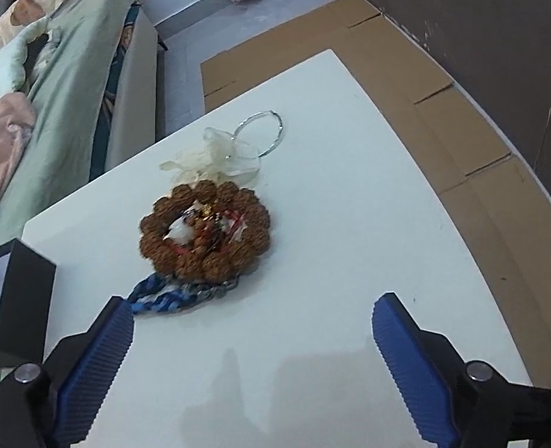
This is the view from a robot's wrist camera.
depth of the surface at x=229, y=217: 26.5 cm.
depth margin the surface at x=136, y=35 over the surface at x=495, y=248: 58.7 cm.
the surface at x=450, y=180 observed depth: 70.7 cm.
farther object (the surface at x=226, y=186 | the surface at x=93, y=64): The surface at x=93, y=64.
the surface at x=286, y=406 depth: 19.7 cm.
dist the surface at x=93, y=64 to the surface at x=450, y=180: 90.0 cm.
est. distance the surface at x=136, y=35 to the surface at x=229, y=217: 125.8 cm.
